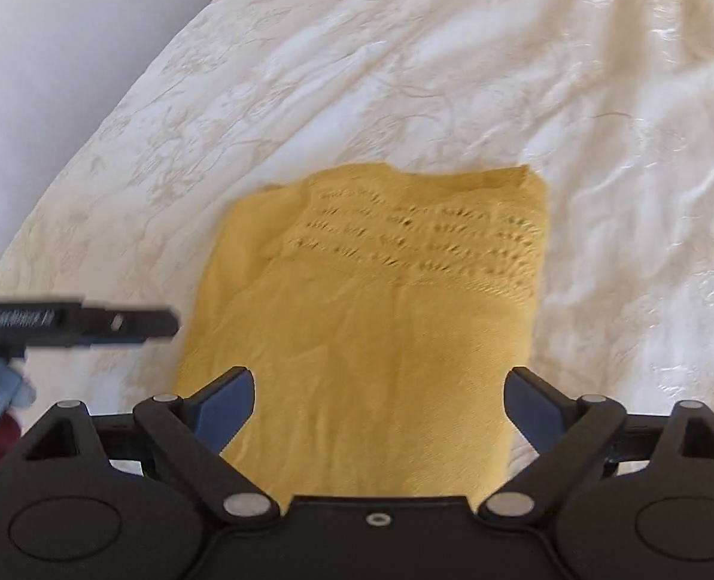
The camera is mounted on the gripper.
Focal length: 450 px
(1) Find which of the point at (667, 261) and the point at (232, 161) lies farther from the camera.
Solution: The point at (232, 161).
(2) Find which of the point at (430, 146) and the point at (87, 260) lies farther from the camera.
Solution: The point at (87, 260).
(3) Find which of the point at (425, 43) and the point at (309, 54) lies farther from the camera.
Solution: The point at (309, 54).
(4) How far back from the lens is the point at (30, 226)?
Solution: About 52.4 centimetres.
